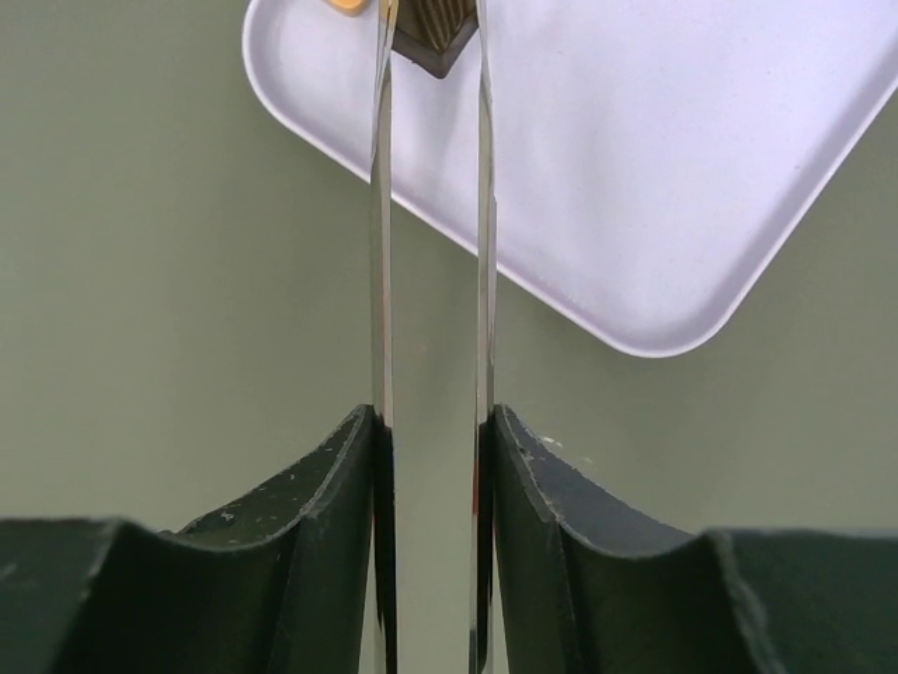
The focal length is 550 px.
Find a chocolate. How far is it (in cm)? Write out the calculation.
Pixel: (435, 28)
Edge pixels: (394, 39), (469, 39)
Size in pixels = 469 - 394 = 75 px
Real size: about 2.5 cm
Depth = focal length * real size / size in pixels = 550 * 2.5 / 75 = 18.3 cm
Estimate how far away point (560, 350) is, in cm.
23.4
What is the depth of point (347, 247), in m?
0.228
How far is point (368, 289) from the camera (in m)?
0.230
